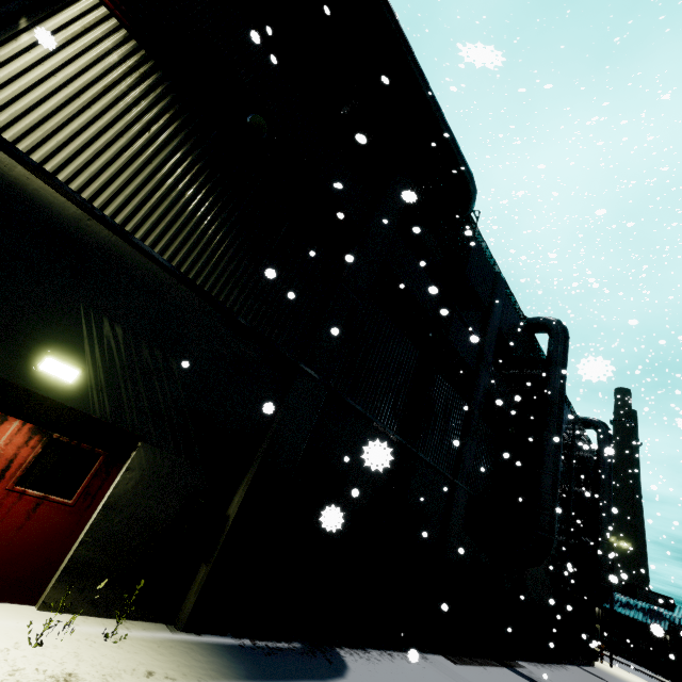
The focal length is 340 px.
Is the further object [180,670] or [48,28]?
[48,28]

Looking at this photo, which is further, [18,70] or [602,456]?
[602,456]

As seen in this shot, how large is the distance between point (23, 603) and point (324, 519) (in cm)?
542

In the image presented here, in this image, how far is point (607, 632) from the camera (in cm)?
5581

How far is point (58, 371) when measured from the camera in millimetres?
4609

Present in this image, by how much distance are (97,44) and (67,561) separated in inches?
304

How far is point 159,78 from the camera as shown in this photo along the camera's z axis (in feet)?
19.7

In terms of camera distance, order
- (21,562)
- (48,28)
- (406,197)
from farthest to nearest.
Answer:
(48,28) > (21,562) > (406,197)

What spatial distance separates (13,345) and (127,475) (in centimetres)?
238

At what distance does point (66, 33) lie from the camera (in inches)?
200

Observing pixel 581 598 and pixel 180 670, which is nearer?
pixel 180 670

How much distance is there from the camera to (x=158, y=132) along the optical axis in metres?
5.92

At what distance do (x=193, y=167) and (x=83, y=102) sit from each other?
1.68m

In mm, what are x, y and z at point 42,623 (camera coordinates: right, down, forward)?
(-3712, 3513, 4234)

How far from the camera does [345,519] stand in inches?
331

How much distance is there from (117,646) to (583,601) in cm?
2823

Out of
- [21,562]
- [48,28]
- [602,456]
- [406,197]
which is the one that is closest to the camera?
[406,197]

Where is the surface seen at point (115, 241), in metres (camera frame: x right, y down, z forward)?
(-3.54, -1.56, 5.35)

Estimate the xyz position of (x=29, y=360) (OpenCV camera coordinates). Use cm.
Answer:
(-416, 26, 455)

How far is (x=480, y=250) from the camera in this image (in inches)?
605

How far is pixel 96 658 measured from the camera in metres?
4.04

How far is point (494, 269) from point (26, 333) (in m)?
16.8

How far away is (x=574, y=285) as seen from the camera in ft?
40.9
